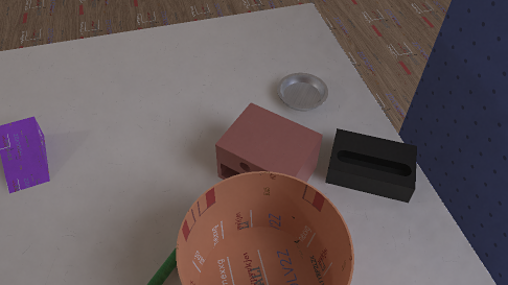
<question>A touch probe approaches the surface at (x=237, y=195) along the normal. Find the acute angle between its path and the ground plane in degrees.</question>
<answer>5</answer>
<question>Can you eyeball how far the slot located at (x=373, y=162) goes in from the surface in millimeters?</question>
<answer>13</answer>
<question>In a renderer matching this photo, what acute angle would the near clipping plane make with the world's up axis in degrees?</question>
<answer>52</answer>
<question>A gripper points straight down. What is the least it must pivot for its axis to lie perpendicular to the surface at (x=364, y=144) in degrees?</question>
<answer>0</answer>
